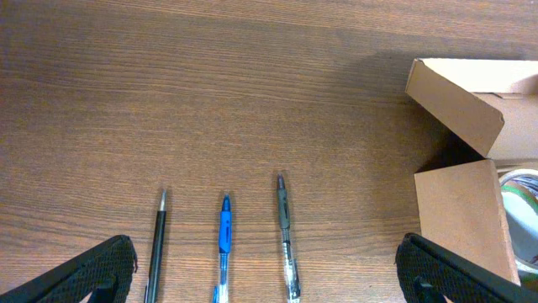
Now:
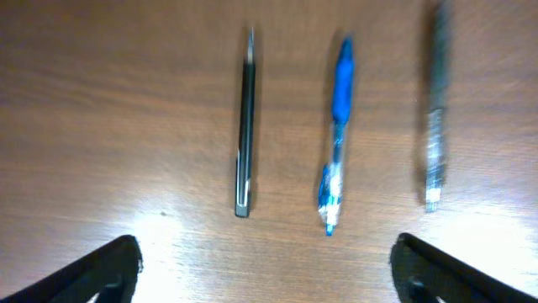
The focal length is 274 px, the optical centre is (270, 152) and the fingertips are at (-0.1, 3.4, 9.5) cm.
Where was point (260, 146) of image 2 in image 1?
[167, 273]
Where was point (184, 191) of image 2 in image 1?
out of view
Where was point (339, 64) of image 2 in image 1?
[221, 213]
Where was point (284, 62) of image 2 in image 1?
[186, 211]
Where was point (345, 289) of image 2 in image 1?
out of view
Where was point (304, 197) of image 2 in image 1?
out of view
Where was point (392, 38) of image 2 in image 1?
[256, 195]
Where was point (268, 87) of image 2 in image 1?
[175, 229]
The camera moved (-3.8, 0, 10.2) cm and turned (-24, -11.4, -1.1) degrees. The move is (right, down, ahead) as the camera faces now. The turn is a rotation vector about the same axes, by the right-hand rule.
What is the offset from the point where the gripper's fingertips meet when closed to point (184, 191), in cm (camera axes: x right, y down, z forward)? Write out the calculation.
In image 1: out of view, so can't triangulate
Depth ≈ 22.3 cm
Right of the camera = (x − centre x) × depth ÷ focal length = (184 − 270) × 22.3 ÷ 274 = -7.0 cm
Down from the camera = (y − centre y) × depth ÷ focal length = (191 − 152) × 22.3 ÷ 274 = 3.2 cm
From the fingertips = (right, down, depth) − fingertips = (-7.0, 3.2, 22.3) − (-0.1, 3.4, 9.5) = (-6.9, -0.2, 12.8) cm
Between the fingers? no
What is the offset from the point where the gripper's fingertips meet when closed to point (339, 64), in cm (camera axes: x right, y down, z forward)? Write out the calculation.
In image 1: (221, 213)
Lens distortion: small
Without the rotation = (221, 213) rotated by (24, 11.4, 1.1) degrees = (277, 96)
Shift in x = 277 − 339 = -62 px
Pixels from centre = 277 − 270 = 7 px
Depth = (focal length × move right − pixels from centre × move ahead) ÷ shift = (274 × (-3.8) − 7 × 10.2) ÷ (-62) = (-1041.2 − 71.4) ÷ (-62) = -1112.6 ÷ (-62) = 17.9 cm
Right of the camera = (x − centre x) × depth ÷ focal length = (339 − 270) × 17.9 ÷ 274 = 4.5 cm
Down from the camera = (y − centre y) × depth ÷ focal length = (64 − 152) × 17.9 ÷ 274 = -5.7 cm
From the fingertips = (right, down, depth) − fingertips = (4.5, -5.7, 17.9) − (-0.1, 3.4, 9.5) = (4.6, -9.1, 8.4) cm
Between the fingers? no
